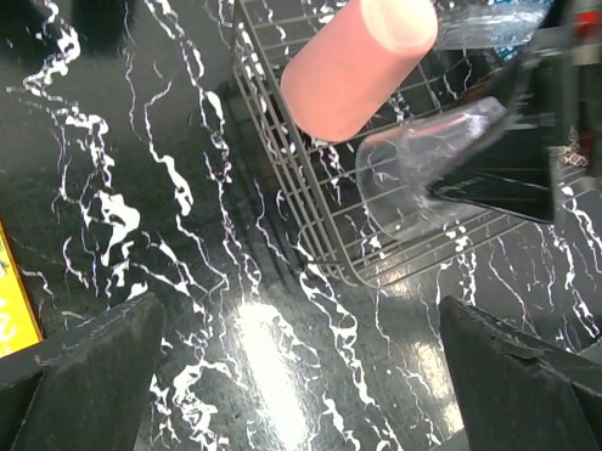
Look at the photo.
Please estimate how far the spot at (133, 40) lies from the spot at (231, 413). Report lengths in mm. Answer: approximately 326 mm
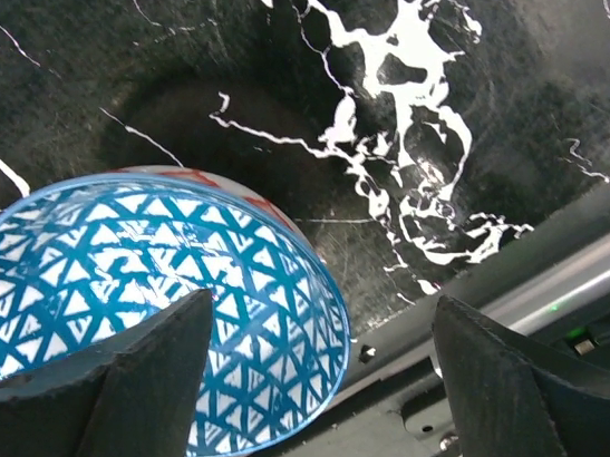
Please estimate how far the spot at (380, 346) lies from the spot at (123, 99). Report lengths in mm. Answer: approximately 172 mm
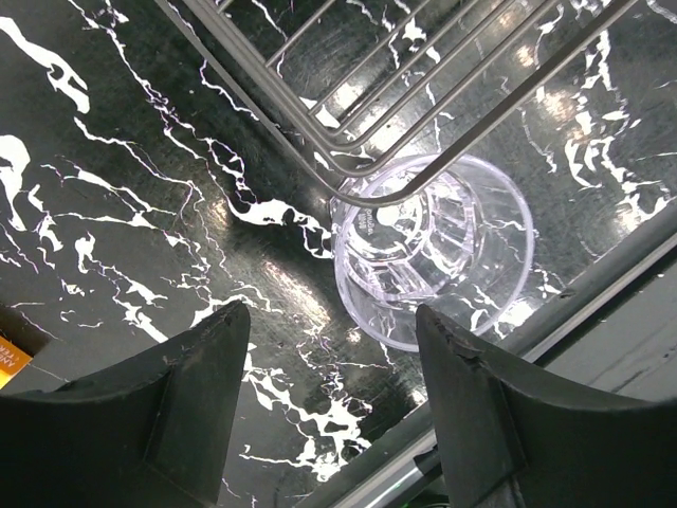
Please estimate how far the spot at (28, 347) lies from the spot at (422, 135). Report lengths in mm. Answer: approximately 263 mm
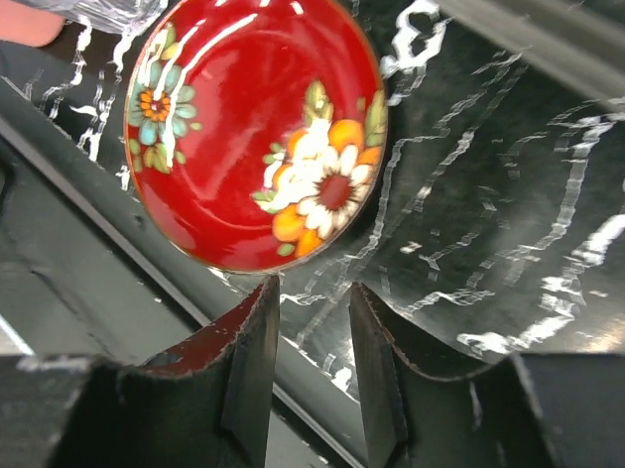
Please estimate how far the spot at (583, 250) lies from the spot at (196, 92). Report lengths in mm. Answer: approximately 220 mm
